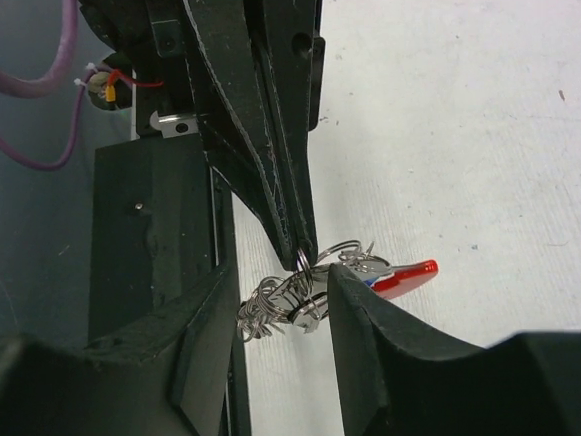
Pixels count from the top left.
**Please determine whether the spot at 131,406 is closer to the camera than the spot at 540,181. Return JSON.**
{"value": true}

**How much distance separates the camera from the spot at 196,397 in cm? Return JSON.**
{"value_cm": 8.2}

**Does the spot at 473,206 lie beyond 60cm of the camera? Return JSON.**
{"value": false}

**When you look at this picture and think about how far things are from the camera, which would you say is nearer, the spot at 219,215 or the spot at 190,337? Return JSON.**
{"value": "spot at 190,337"}

